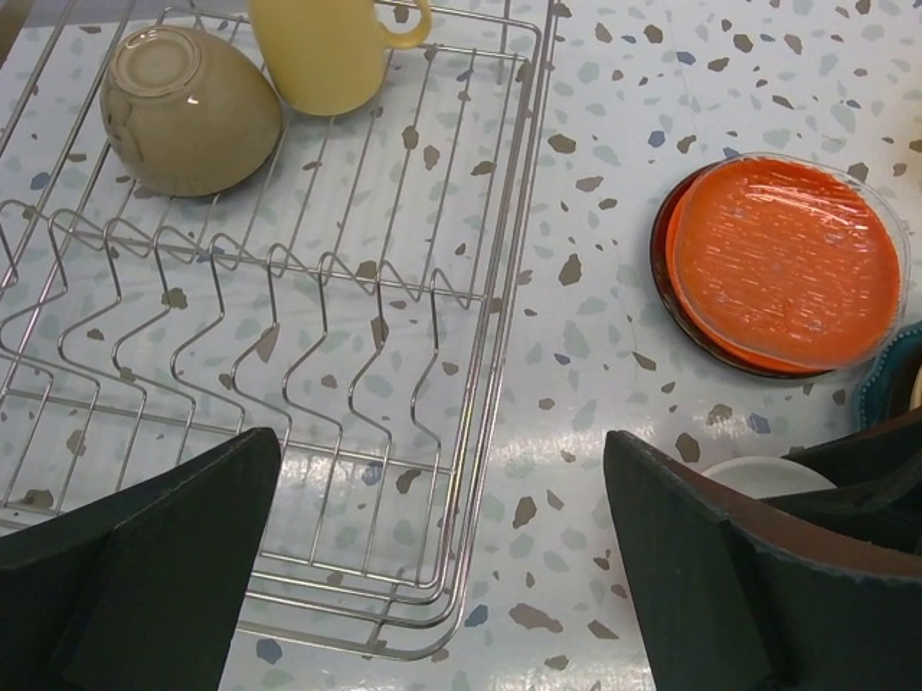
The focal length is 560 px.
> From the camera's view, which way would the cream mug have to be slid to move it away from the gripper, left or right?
left
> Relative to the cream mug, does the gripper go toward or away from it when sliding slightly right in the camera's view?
away from
